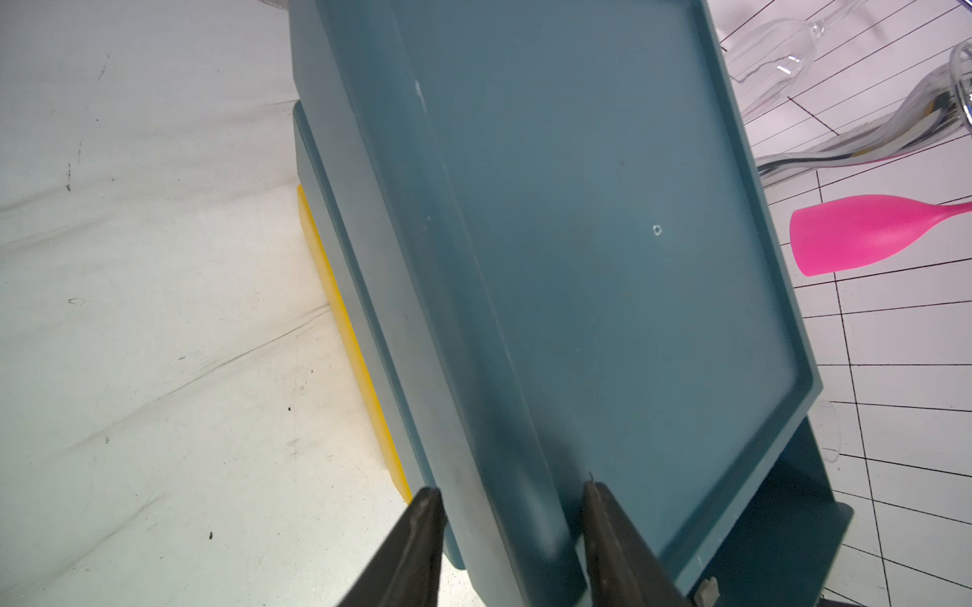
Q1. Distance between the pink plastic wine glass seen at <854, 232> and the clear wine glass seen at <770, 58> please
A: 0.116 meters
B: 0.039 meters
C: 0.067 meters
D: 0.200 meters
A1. D: 0.200 meters

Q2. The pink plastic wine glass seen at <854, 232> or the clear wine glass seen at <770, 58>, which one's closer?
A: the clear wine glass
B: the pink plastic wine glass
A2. A: the clear wine glass

